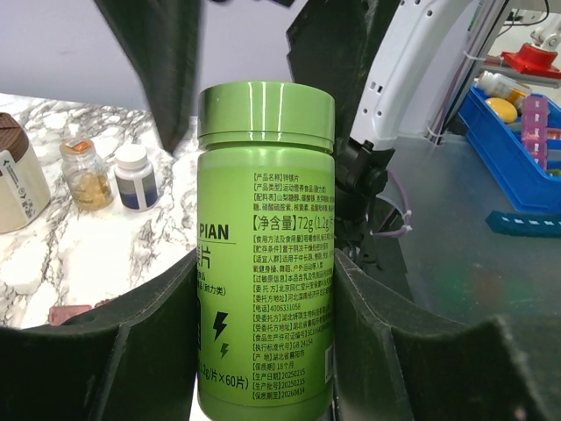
Q: Find the true width of the white-capped bottle near (135,177). Answer in millimeters. Roughly is fine.
A: 47 mm.
Q: Looking at this picture, how long is the white-capped bottle near (135,177), in millimeters? Roughly is fine.
A: 93 mm.
Q: Guess how far the white-capped bottle near (135,177) is from the lens. Answer in millimeters. Roughly is fine.
A: 453 mm.
